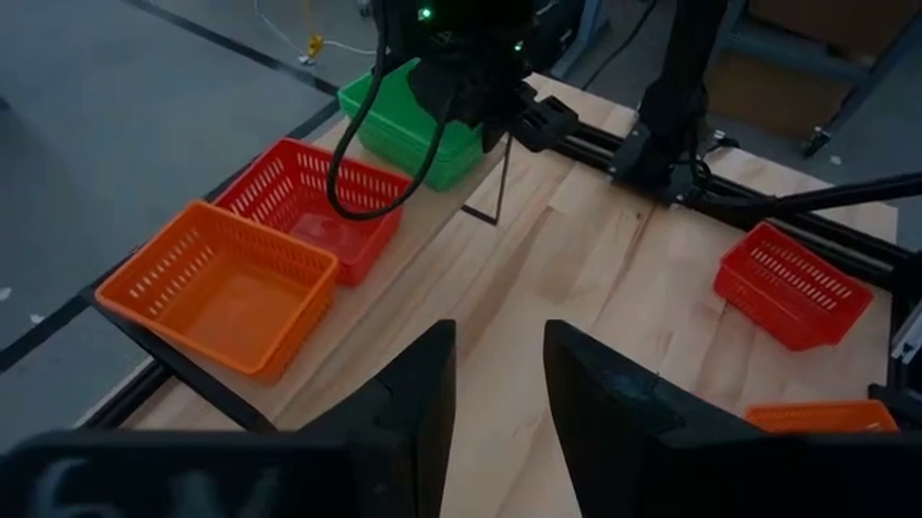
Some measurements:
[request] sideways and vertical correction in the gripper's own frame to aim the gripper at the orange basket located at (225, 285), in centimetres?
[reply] left: 23.3 cm and down: 11.1 cm
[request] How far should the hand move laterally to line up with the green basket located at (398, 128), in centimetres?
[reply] left: 7.6 cm
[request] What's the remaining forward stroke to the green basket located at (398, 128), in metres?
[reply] 0.375 m
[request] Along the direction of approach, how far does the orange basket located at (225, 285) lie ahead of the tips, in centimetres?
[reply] 30.1 cm
